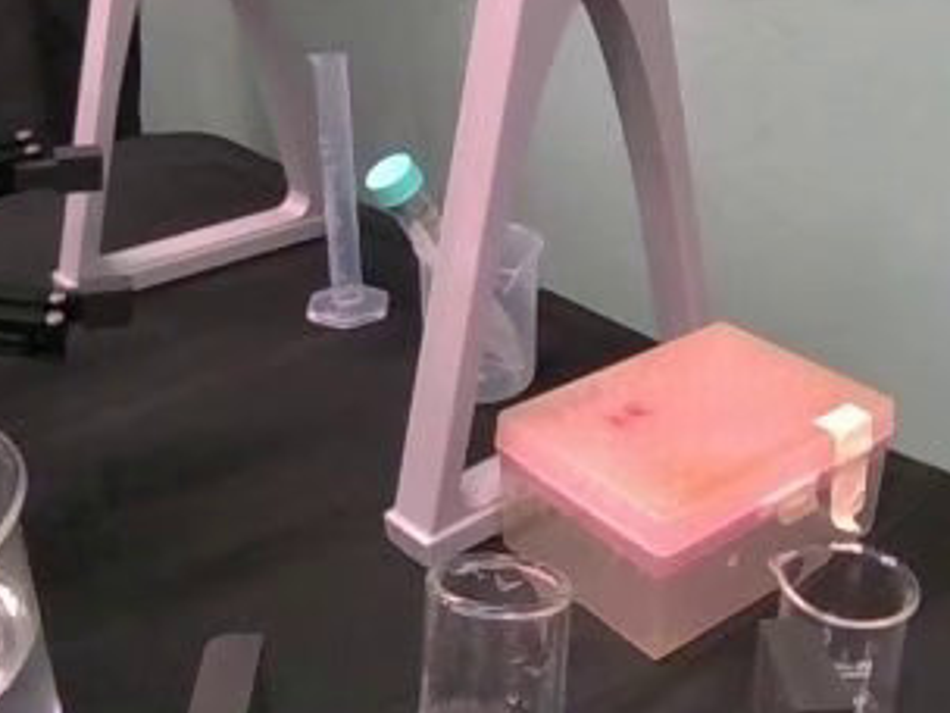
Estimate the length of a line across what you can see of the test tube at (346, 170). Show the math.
True size ≈ 12.6 cm
Edge pixels: (346, 73), (346, 326)
Size in pixels = 326 − 73 = 253 px
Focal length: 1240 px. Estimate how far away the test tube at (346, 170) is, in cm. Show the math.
Depth = focal length × true size / size in pixels = 1240 × 12.6 / 253 = 61.8 cm
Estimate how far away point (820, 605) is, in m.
0.36
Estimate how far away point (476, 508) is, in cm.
44.6
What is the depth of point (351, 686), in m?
0.39
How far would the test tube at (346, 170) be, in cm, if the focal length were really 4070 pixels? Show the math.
Depth = focal length × true size / size in pixels = 4070 × 12.6 / 253 = 202.7 cm
